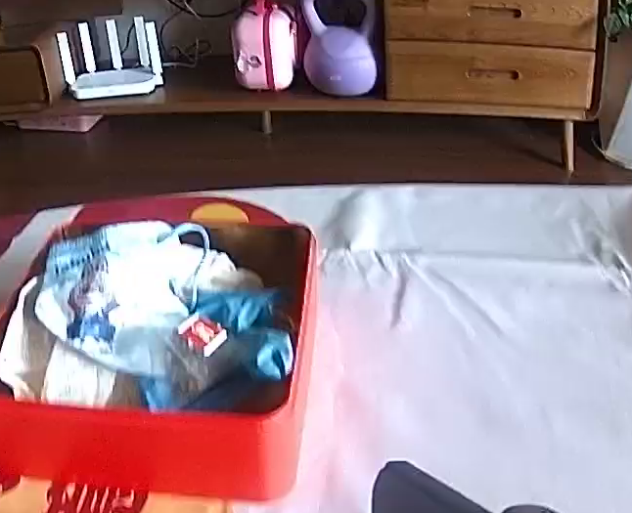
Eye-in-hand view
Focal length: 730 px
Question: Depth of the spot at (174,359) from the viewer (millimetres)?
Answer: Around 392 mm.

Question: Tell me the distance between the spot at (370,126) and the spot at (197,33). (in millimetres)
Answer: Around 546 mm.

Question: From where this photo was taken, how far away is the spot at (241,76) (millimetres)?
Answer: Around 1736 mm.

